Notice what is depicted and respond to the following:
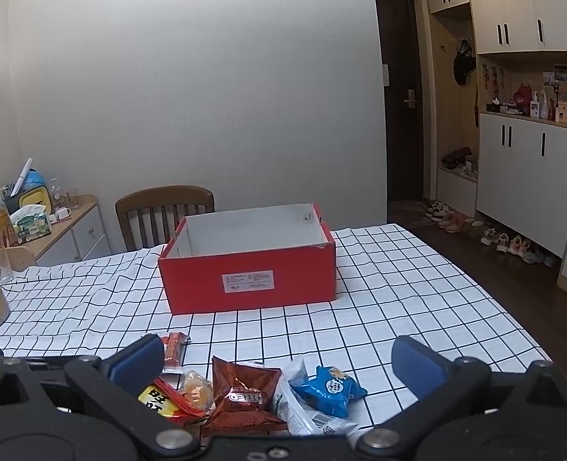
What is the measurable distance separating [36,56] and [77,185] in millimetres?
623

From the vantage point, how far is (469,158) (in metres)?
2.702

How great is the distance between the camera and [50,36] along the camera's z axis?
1.070 m

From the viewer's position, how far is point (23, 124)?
46.02 inches

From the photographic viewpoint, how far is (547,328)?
139.7 cm

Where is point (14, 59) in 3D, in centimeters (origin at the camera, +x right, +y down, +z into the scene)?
(-115.6, -77.6, 105.8)

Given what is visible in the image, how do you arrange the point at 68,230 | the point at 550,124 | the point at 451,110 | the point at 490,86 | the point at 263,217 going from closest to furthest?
1. the point at 263,217
2. the point at 68,230
3. the point at 550,124
4. the point at 490,86
5. the point at 451,110

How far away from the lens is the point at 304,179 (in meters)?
1.477

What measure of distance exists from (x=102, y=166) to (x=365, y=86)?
3.760 feet

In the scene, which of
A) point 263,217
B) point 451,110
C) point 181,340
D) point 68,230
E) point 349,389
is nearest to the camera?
point 349,389

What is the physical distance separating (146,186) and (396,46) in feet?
8.530

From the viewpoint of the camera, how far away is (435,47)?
2660 mm

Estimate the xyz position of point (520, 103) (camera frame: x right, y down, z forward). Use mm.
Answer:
(1772, -990, 2079)

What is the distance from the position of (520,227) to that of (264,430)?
240.4 cm

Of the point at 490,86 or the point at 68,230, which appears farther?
the point at 490,86

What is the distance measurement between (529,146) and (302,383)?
7.462ft

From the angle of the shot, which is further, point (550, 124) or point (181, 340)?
point (550, 124)

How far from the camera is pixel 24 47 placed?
1053 millimetres

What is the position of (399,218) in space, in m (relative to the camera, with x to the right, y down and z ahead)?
(1.005, -0.114, 2.950)

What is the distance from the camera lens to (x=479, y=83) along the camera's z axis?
2214 mm

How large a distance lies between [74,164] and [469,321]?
1.480m

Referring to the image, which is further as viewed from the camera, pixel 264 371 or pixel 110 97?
pixel 110 97

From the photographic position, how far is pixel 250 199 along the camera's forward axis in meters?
1.467
